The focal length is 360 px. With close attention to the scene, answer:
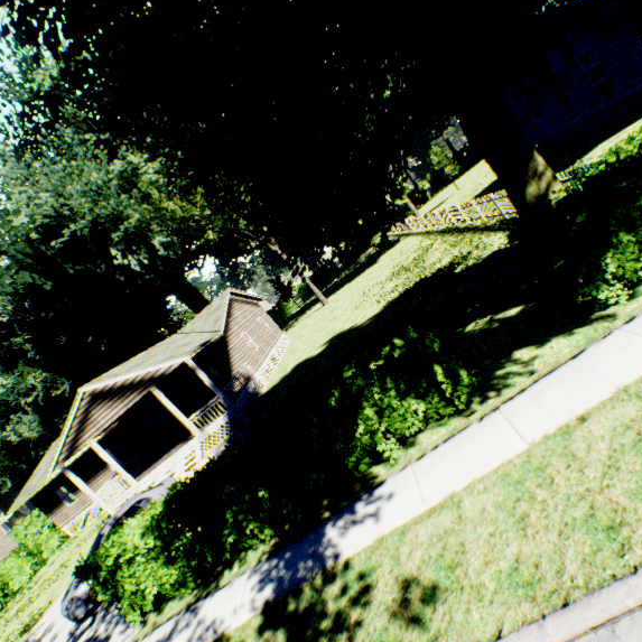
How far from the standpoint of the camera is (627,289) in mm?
6416

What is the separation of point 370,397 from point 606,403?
357 cm

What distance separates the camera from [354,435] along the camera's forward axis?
708 centimetres

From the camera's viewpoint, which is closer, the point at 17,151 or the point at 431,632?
the point at 431,632

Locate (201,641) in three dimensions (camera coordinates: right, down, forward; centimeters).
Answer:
(-216, 580, 637)

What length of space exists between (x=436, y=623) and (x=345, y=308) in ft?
76.2

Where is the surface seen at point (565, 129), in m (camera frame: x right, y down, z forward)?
(13.35, -10.42, 19.72)

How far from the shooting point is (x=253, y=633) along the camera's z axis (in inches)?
221

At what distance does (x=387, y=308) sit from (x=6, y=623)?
25.8 meters

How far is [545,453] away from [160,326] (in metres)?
51.4

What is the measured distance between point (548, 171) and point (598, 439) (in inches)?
212

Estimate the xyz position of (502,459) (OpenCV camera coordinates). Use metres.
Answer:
(2.61, 2.00, 5.08)

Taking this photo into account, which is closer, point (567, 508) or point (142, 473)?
point (567, 508)

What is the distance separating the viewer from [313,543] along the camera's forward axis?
6.46 metres

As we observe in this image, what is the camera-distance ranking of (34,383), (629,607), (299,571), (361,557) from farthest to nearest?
(34,383) → (299,571) → (361,557) → (629,607)

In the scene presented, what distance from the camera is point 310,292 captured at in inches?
2525

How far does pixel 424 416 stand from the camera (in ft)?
22.8

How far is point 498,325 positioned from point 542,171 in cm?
340

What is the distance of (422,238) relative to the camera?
28792 mm

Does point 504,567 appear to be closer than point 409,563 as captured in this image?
Yes

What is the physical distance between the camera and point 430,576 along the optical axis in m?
4.35

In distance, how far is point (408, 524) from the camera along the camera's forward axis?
5.28 meters

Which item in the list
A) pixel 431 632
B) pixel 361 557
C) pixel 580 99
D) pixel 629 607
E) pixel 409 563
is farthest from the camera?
pixel 580 99
